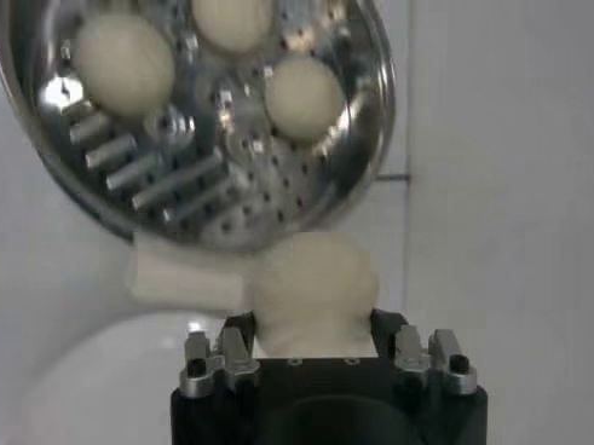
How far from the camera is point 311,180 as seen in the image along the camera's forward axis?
1.260ft

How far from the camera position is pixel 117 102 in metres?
0.308

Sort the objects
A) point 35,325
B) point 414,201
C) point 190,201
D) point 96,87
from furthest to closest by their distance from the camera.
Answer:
point 414,201 → point 35,325 → point 190,201 → point 96,87

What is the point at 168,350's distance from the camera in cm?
44.2

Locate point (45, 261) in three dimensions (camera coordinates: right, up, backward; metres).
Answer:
(-0.267, -0.042, -0.419)

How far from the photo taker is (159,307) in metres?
0.453

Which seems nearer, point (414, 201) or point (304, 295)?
point (304, 295)

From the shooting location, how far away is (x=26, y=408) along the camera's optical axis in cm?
37.9

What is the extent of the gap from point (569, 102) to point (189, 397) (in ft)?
1.513

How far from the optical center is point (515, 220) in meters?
0.449

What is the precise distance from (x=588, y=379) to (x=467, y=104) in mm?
354

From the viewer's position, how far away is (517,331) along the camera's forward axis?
0.428 m

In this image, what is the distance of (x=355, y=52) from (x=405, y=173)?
27.4cm

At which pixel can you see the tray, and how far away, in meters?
(196, 181), 0.346 meters

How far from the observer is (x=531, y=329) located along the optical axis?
0.414 metres

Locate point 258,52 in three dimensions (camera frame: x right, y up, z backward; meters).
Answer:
(-0.037, 0.162, -0.381)

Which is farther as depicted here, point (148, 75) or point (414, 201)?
point (414, 201)

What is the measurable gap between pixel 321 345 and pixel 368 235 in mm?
365
